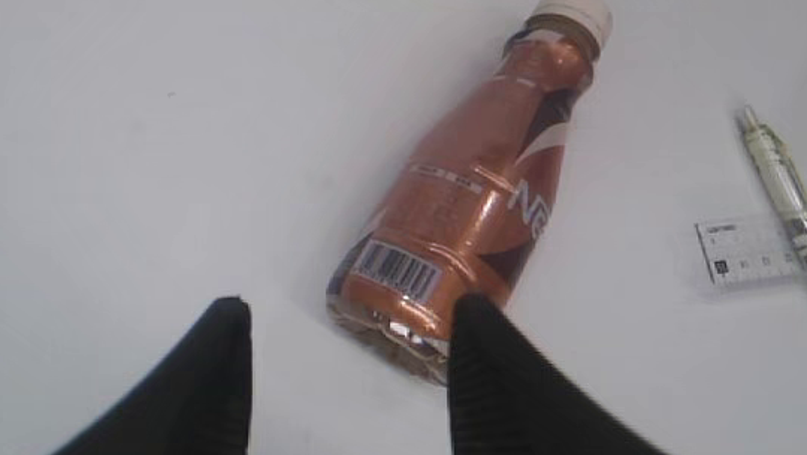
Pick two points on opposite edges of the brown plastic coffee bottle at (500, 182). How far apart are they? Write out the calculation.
True size ≈ 5.1 cm
Edges: (428, 134), (549, 214)
Size in the image = √((549 - 428)² + (214 - 134)²) = 145 px
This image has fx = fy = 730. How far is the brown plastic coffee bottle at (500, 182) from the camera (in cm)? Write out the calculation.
Depth = focal length × true size / size in the image = 730 × 5.1 / 145 = 25.7 cm
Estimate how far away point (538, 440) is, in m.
0.08
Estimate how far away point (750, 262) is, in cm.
30.0
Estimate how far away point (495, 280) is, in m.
0.24
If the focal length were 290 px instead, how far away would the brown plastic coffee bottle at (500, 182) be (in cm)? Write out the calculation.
Depth = focal length × true size / size in the image = 290 × 5.1 / 145 = 10.2 cm
